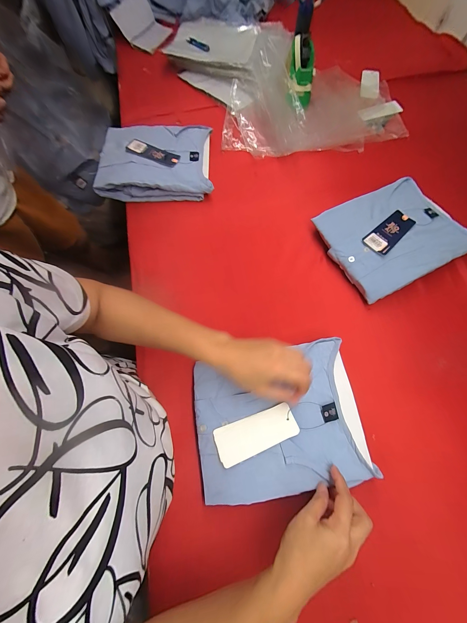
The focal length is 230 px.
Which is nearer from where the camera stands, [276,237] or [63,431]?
[63,431]

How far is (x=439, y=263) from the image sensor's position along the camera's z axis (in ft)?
1.404

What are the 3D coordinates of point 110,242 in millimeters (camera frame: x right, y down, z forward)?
(-734, -414, 1365)

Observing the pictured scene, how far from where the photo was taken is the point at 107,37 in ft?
2.552

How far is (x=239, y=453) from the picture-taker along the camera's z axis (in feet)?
1.076

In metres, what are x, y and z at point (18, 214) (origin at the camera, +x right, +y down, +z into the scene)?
(-0.541, -0.243, 0.575)

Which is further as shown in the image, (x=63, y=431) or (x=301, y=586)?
(x=301, y=586)

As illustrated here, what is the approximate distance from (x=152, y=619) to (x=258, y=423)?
23.5 centimetres

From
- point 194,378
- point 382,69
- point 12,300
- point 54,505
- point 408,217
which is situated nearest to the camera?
point 54,505

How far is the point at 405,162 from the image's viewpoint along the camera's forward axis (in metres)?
0.564

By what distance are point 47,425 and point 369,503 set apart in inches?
17.08

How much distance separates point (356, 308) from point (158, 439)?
40.8cm

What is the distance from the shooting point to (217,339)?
319 mm

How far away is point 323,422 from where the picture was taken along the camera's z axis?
1.134 feet

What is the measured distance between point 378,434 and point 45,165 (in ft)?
4.743

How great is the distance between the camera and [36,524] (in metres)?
0.153

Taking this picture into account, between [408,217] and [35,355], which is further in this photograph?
[408,217]

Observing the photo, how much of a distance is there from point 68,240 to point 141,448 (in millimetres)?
792

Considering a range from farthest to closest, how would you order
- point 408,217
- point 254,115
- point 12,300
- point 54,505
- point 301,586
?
point 254,115, point 408,217, point 301,586, point 12,300, point 54,505

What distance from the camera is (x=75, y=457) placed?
7.24 inches

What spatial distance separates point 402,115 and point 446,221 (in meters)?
0.391

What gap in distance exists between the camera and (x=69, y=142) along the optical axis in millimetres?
928

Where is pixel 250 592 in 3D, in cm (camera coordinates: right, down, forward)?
(1.8, 30.4, 24.8)
